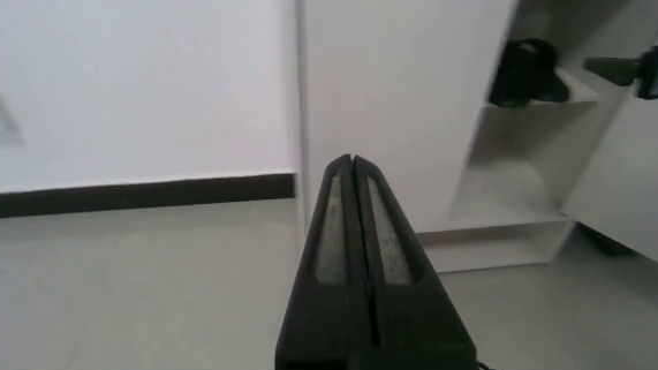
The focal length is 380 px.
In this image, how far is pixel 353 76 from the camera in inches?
16.86

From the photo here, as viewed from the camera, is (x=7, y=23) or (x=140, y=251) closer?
(x=7, y=23)

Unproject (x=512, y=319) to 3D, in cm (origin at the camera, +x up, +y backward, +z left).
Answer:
(-23.9, -66.6, -32.4)

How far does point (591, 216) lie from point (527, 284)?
182mm

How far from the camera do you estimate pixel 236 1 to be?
59.5 centimetres

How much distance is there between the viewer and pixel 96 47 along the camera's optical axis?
605mm

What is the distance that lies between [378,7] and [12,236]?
836mm

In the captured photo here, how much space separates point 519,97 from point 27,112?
82.3 centimetres

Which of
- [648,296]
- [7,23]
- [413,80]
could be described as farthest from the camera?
[648,296]

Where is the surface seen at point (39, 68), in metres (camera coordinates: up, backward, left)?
(0.196, -0.610, 0.486)

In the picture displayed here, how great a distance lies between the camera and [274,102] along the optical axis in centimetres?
70.8

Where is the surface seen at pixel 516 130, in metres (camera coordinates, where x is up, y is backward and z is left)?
(0.113, -0.784, -0.391)

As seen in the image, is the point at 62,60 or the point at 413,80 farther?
the point at 62,60

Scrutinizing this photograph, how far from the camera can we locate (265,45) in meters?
0.641

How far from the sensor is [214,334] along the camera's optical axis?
62.0 centimetres

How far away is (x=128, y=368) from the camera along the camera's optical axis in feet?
1.860

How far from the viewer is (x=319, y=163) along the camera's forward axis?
499 millimetres

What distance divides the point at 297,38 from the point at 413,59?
134mm

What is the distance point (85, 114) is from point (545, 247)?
0.916 metres

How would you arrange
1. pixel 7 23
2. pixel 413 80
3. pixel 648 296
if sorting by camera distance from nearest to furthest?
pixel 413 80 → pixel 7 23 → pixel 648 296

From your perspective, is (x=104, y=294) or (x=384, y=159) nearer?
(x=384, y=159)

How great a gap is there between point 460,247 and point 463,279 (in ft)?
0.221

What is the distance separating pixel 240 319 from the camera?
0.641 m
